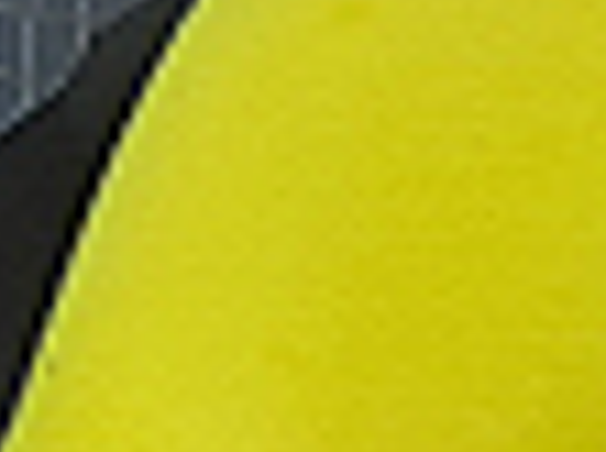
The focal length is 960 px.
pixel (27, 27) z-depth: 756 millimeters
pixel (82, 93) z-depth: 410 millimeters
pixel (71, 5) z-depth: 733 millimeters
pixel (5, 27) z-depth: 765 millimeters
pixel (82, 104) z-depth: 411 millimeters
